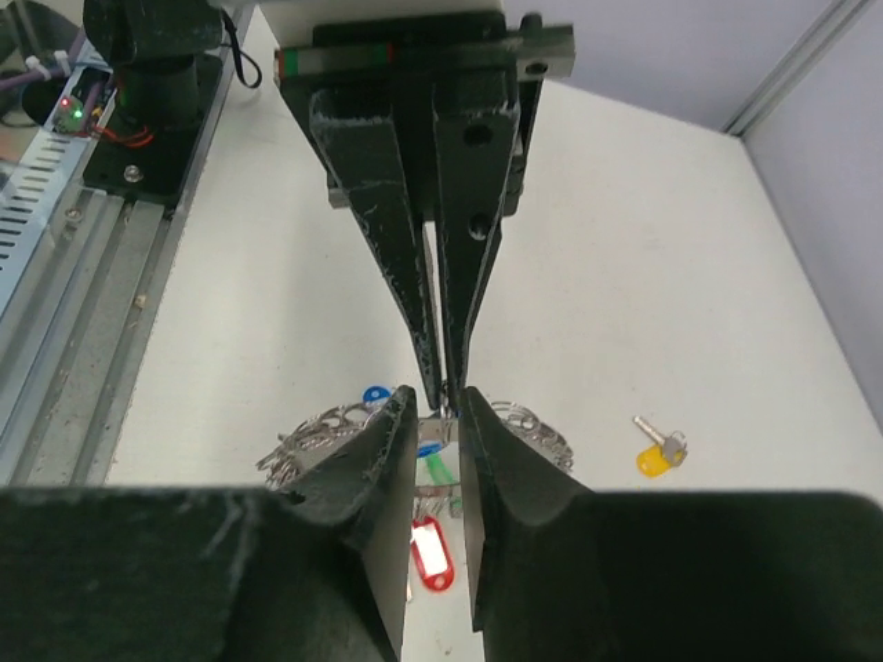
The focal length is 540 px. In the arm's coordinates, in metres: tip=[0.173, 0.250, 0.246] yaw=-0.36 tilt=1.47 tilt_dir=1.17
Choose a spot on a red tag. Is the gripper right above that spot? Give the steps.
Red tag: pixel (431, 552)
Spot straight below the gripper: (327, 557)
Offset right in the picture ≈ 0.067 m
Offset up in the picture ≈ 0.006 m
Picture right, in the arm's axes = (cos(yaw), sin(yaw)) = (cos(-0.36), sin(-0.36)) = (0.936, -0.352)
Picture up, in the arm's axes = (-sin(yaw), cos(yaw)) = (0.352, 0.936)
Move = offset right × picture right + offset up × picture up = 0.067 × (0.936, -0.352) + 0.006 × (0.352, 0.936) = (0.065, -0.018) m
New position = tip + move = (0.173, 0.250) + (0.065, -0.018) = (0.238, 0.232) m
Length of the move = √(0.065² + (-0.018)²) = 0.067 m
Lined up (within 0.02 m)? 0.067 ≥ 0.02, so no
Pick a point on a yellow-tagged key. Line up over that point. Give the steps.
Yellow-tagged key: pixel (667, 454)
Spot straight below the gripper: (327, 557)
Offset right in the picture ≈ 0.273 m
Offset up in the picture ≈ 0.095 m
Picture right, in the arm's axes = (cos(yaw), sin(yaw)) = (cos(-0.36), sin(-0.36)) = (0.936, -0.352)
Picture up, in the arm's axes = (-sin(yaw), cos(yaw)) = (0.352, 0.936)
Move = offset right × picture right + offset up × picture up = 0.273 × (0.936, -0.352) + 0.095 × (0.352, 0.936) = (0.289, -0.007) m
New position = tip + move = (0.173, 0.250) + (0.289, -0.007) = (0.462, 0.243) m
Length of the move = √(0.289² + (-0.007)²) = 0.289 m
Lined up before the move (within 0.02 m)? 0.289 ≥ 0.02, so no
